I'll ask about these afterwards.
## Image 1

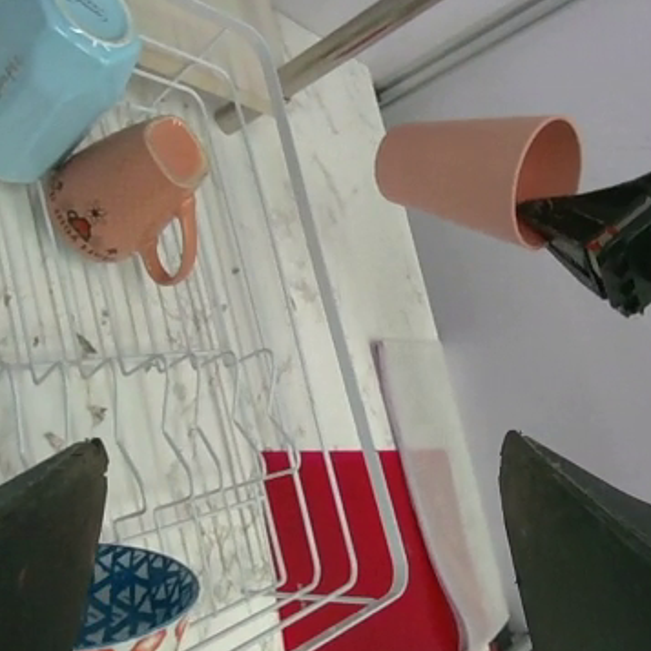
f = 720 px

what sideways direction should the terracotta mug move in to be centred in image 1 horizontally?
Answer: right
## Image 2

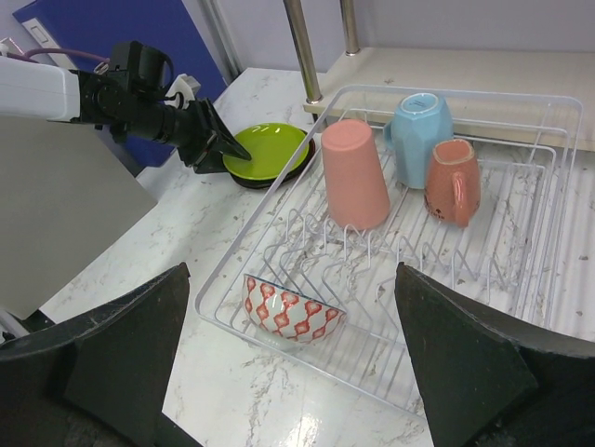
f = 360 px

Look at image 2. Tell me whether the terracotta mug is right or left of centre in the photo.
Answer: right
